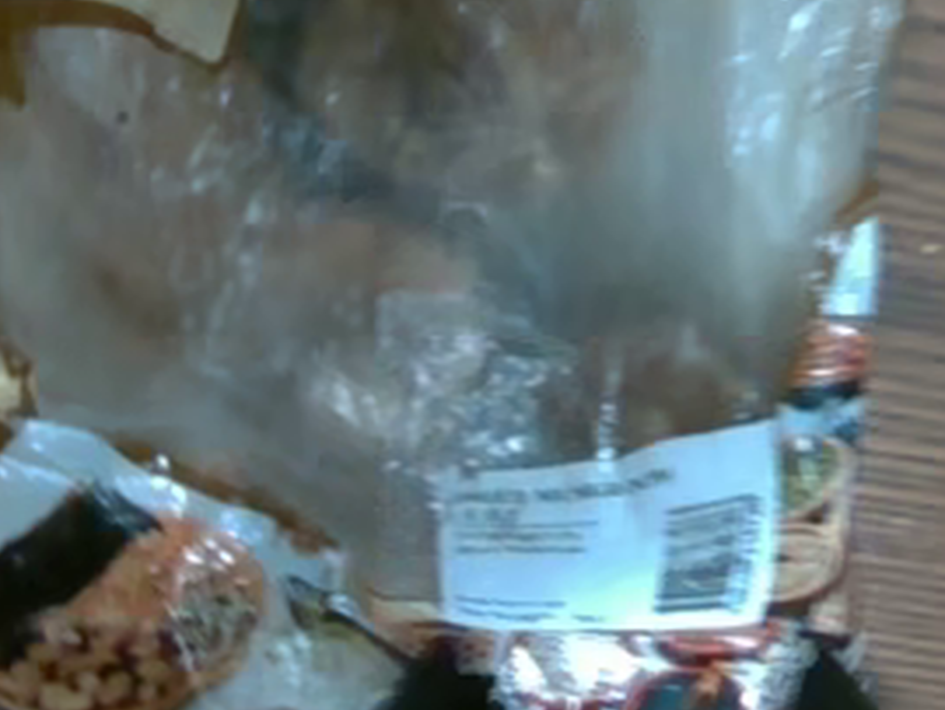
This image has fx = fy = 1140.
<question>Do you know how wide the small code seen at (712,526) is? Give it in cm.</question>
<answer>1.3 cm</answer>
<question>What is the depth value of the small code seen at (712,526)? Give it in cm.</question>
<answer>16.6 cm</answer>
